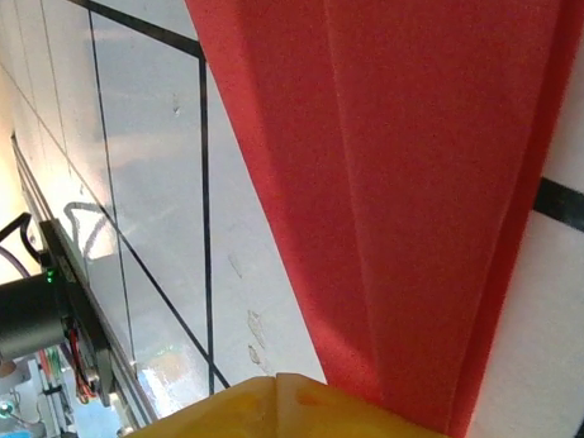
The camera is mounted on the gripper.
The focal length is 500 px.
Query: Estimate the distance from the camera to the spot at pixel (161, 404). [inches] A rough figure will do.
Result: Close to 10 in.
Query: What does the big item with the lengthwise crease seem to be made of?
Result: Paper or thin card
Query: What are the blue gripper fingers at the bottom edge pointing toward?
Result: The gripper fingers are yellow, not blue.
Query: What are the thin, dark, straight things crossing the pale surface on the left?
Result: Black lines marked on the surface
